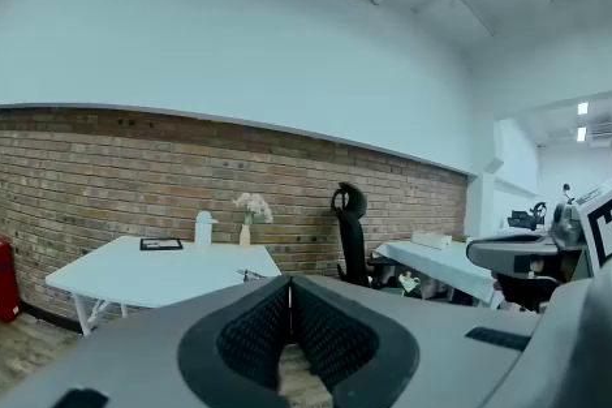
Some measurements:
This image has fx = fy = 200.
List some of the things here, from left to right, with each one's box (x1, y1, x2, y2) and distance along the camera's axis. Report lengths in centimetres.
1. white pitcher: [194, 211, 217, 248]; 90.6 cm
2. white box: [411, 231, 452, 249]; 115.8 cm

